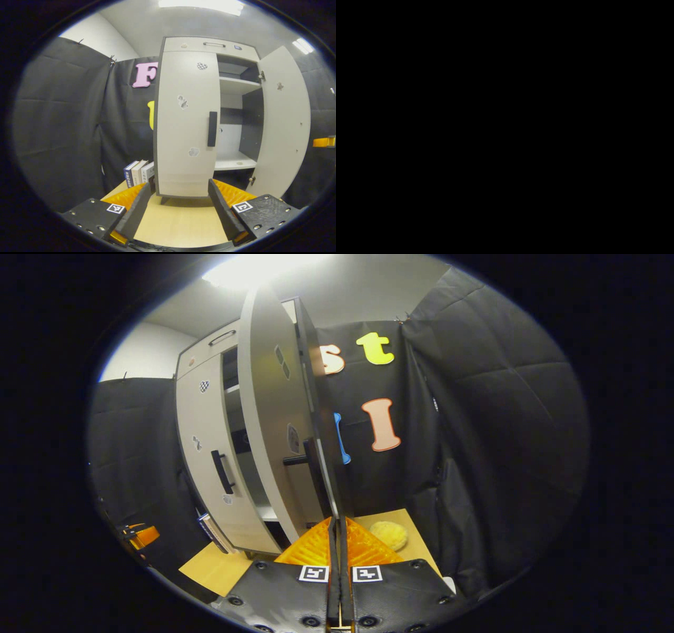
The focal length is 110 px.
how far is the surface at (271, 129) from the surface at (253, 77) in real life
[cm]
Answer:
35.9 cm
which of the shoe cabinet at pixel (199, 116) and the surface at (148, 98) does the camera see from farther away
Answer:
the surface at (148, 98)
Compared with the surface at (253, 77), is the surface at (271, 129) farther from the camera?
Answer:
no
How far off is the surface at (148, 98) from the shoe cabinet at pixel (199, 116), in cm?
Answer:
73.1 cm
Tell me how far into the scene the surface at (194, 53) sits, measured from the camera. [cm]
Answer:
42.5 cm
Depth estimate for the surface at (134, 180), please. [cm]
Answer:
58.1 cm
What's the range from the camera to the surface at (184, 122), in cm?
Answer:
45.5 cm
